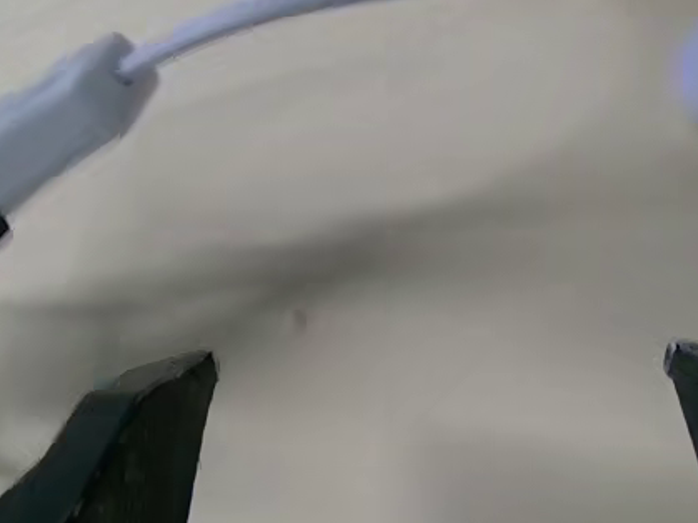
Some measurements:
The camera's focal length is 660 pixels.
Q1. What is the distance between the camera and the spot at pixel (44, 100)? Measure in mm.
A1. 148 millimetres.

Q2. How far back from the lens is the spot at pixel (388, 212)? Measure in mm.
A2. 206 millimetres.

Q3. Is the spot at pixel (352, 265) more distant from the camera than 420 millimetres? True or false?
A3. False.

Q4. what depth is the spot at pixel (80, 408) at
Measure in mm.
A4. 73 millimetres.

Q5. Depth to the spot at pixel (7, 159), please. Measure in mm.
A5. 153 millimetres.

